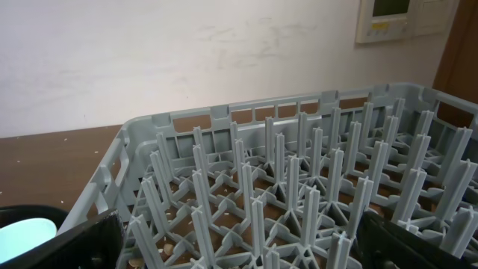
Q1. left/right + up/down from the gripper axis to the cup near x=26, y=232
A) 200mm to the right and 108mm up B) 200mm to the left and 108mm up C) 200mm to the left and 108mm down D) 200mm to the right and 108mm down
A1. C

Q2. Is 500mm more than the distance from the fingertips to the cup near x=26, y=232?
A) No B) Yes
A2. B

